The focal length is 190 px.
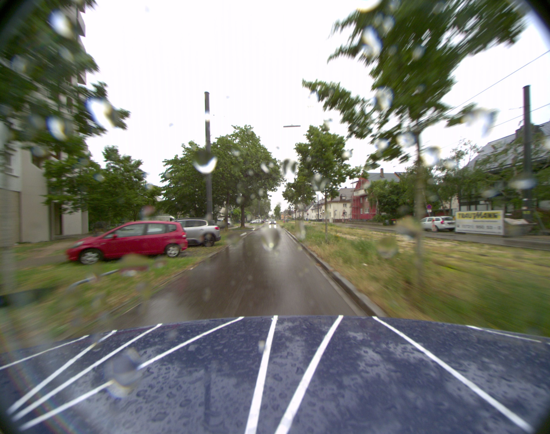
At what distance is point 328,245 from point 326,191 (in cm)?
255

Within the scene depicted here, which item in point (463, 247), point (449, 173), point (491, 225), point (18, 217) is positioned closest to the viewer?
point (463, 247)

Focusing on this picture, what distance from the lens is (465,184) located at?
70.7 feet

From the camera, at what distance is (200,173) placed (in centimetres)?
1718

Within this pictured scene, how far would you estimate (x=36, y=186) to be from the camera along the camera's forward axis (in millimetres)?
11682

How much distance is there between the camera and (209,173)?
1435 centimetres

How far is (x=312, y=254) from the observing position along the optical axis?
318 inches

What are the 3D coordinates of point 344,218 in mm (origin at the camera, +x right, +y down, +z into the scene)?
(18323, -107, 52104)

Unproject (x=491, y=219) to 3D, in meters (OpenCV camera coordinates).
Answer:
(15.83, 0.04, 14.21)

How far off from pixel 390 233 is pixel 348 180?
1149 centimetres

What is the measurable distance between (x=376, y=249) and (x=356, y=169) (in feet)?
11.9

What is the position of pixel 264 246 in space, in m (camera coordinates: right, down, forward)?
(-0.67, 1.65, 11.57)

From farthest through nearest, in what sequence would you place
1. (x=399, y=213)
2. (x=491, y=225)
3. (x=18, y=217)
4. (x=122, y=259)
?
(x=399, y=213), (x=491, y=225), (x=18, y=217), (x=122, y=259)

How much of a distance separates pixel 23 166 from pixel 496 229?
31.2 meters

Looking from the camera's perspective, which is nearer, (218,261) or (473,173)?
(218,261)

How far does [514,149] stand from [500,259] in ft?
56.2

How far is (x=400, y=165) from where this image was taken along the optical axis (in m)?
3.43

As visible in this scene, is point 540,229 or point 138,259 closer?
point 138,259

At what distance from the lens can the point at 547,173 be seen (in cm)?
1437

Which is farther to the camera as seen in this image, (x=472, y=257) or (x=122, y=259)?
(x=472, y=257)

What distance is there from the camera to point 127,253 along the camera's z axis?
23.1 feet

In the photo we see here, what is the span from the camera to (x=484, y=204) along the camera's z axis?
22709 mm

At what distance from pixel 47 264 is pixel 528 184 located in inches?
1120
